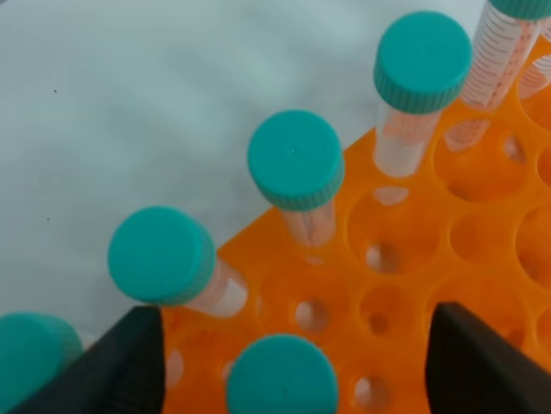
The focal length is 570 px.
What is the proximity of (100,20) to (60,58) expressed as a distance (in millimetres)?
26

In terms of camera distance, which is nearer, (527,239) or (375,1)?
(527,239)

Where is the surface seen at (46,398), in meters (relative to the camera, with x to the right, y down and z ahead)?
(-0.037, 0.031, 0.093)

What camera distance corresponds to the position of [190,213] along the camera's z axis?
0.24 metres

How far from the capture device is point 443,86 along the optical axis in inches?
4.78

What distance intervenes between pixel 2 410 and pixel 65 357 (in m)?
0.01

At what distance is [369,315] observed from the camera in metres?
0.18

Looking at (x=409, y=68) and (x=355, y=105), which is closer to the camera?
(x=409, y=68)

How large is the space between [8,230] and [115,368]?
16.9 cm

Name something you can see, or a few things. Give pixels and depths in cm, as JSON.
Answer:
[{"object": "test tube", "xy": [282, 384], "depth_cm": 10.3}]

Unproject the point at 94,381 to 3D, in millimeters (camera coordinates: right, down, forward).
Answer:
(-30, 29, 96)

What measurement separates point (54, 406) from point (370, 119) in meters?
0.19

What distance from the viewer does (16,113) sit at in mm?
262

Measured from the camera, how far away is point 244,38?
0.863ft

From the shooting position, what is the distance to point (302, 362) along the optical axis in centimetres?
10.3

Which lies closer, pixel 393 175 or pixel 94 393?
pixel 94 393

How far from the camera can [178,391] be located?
0.587ft

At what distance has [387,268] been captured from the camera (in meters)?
0.22
